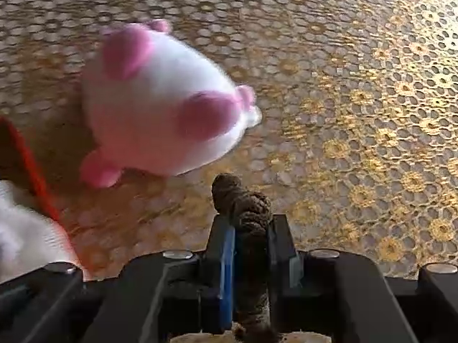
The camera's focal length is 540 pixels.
Operator: What width must the gripper clear to close on the plush toy near [164, 112]?
Robot: 0.102 meters
